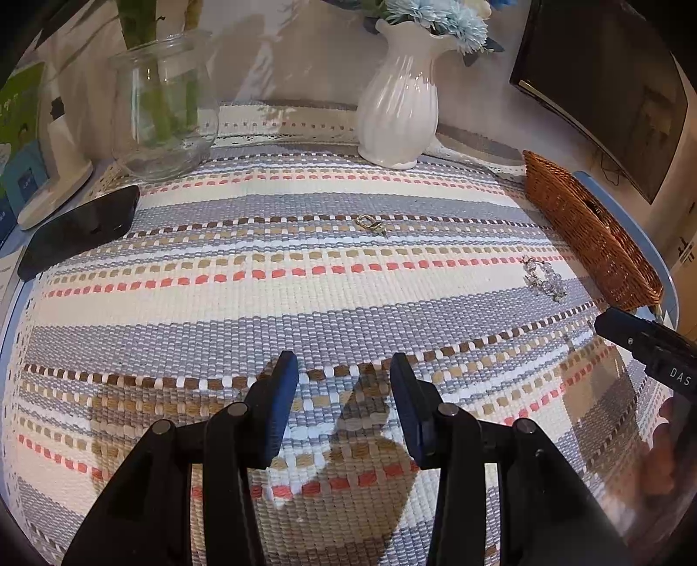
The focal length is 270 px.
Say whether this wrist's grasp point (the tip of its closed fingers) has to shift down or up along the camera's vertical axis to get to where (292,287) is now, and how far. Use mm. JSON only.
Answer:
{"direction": "up", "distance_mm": 36}

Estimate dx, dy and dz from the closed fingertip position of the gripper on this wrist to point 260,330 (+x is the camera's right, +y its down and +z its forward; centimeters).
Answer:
(-4.6, -1.3, 0.8)

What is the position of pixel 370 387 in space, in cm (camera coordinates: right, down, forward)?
(1.2, 4.9, 12.8)

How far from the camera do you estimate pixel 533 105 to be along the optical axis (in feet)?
1.082

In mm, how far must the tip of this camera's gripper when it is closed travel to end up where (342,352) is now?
8

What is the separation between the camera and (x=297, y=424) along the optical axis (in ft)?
0.364

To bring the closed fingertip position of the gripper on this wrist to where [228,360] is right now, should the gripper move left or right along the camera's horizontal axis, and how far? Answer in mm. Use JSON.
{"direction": "left", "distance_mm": 60}

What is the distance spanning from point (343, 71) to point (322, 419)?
0.402 metres

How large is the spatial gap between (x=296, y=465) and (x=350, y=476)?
0.025m

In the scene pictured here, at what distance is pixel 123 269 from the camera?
14.5cm

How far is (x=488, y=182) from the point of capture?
328 mm

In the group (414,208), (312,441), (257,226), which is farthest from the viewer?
(414,208)

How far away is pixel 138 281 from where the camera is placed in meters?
0.141

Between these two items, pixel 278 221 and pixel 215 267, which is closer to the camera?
pixel 215 267

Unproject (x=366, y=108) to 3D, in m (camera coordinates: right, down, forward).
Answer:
(0.021, -0.193, 0.238)

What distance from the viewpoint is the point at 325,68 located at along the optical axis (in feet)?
0.901

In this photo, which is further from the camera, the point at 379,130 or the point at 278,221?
the point at 379,130

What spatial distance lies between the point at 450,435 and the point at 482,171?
40.9 centimetres

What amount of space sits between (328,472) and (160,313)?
0.127 m

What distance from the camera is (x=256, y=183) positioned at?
0.740 feet

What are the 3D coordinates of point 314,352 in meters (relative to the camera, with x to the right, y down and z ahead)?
(-0.017, 0.033, 0.136)

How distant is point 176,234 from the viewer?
173mm

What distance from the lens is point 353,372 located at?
132 mm

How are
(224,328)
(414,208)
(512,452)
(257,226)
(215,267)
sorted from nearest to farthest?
(512,452) < (224,328) < (215,267) < (257,226) < (414,208)

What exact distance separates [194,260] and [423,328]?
0.510 feet

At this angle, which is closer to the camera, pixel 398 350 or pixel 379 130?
pixel 398 350

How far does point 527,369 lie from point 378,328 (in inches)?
4.29
